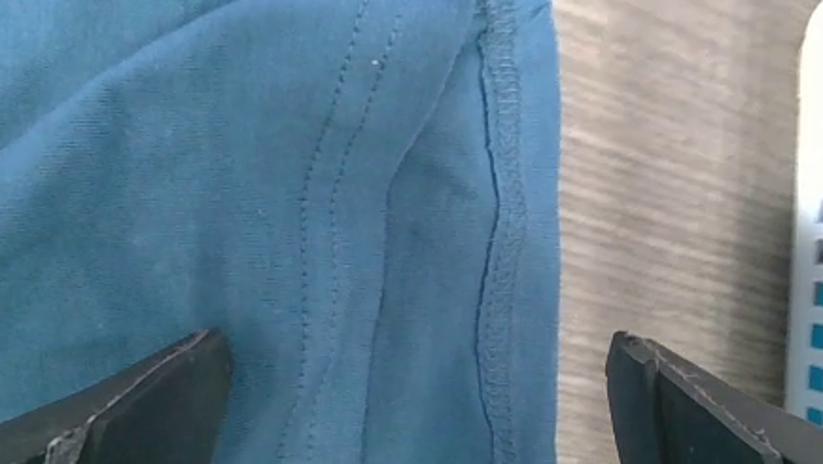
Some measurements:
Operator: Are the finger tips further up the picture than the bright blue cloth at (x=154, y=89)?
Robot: No
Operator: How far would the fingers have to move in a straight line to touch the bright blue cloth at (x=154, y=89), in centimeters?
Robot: About 7.0 cm
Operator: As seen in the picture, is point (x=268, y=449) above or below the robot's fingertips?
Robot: Below
